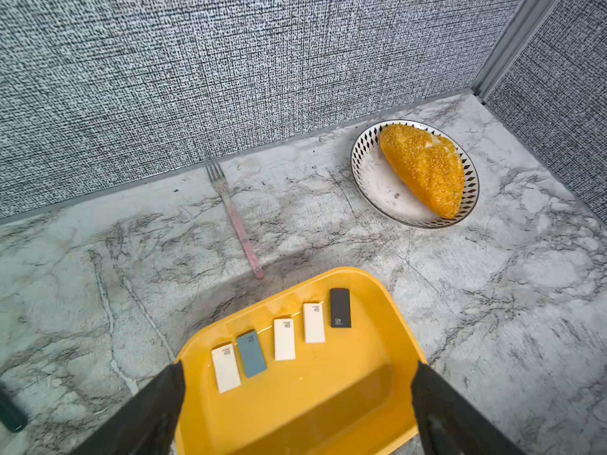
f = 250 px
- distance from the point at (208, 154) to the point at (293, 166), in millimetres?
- 154 mm
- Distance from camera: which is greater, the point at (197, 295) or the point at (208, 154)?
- the point at (208, 154)
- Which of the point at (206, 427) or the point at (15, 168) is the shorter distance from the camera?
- the point at (206, 427)
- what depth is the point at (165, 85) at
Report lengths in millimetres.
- 345 mm
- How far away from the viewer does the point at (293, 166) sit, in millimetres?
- 434 mm
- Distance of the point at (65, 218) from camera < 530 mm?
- yes
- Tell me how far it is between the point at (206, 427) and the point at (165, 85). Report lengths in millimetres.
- 399 mm
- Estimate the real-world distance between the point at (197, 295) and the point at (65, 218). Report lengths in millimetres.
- 234 mm
